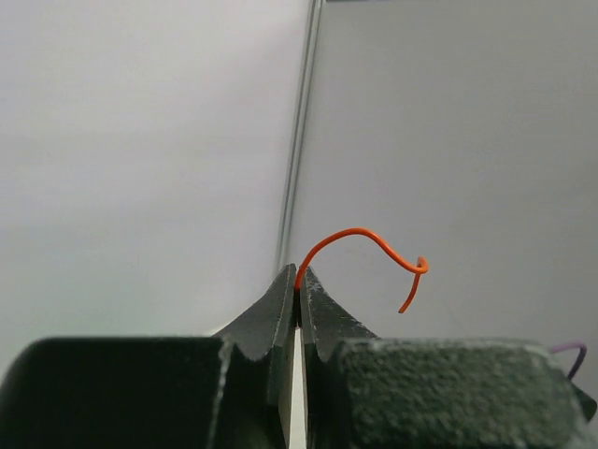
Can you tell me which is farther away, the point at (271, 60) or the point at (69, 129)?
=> the point at (271, 60)
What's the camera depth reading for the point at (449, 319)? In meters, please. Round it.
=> approximately 0.89 meters
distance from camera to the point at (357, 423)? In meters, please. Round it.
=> approximately 0.03 meters
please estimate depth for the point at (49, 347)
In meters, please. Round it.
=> approximately 0.03 meters
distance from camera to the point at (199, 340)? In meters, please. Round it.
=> approximately 0.03 meters
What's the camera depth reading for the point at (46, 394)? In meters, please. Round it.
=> approximately 0.03 meters
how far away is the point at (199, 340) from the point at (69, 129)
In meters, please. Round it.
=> approximately 0.72 meters
